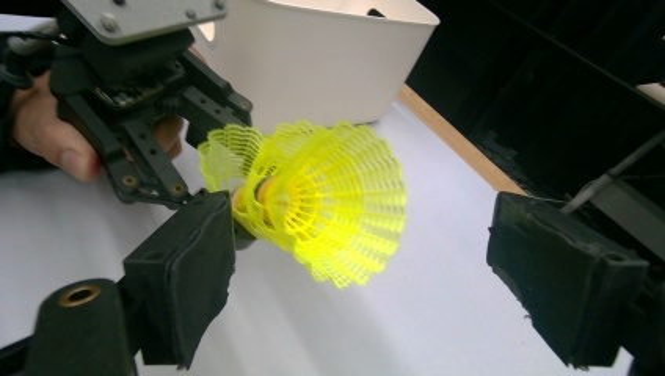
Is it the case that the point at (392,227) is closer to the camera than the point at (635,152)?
yes
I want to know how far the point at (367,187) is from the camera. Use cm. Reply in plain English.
19 centimetres, roughly.
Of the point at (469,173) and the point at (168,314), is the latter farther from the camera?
no
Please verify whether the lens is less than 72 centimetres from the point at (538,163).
no
